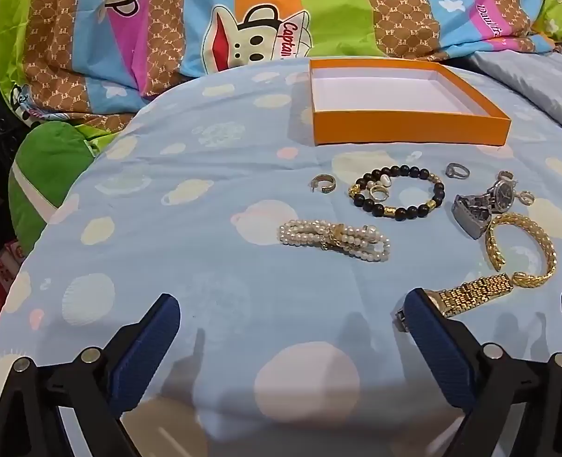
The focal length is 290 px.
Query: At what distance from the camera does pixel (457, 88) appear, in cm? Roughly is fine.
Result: 30 centimeters
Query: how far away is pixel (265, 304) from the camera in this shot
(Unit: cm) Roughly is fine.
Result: 15 centimeters
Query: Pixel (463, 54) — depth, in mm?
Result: 419 millimeters
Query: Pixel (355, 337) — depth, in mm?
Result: 132 millimeters
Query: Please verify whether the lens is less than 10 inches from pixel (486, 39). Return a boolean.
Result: false
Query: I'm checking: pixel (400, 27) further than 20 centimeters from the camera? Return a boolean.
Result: true
